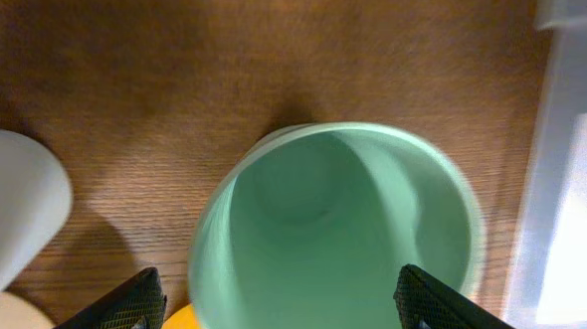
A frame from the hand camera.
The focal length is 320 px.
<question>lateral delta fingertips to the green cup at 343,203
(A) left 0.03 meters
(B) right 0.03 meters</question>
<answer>(B) right 0.03 meters</answer>
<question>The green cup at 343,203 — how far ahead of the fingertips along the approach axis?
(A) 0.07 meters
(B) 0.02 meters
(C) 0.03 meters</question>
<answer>(A) 0.07 meters</answer>
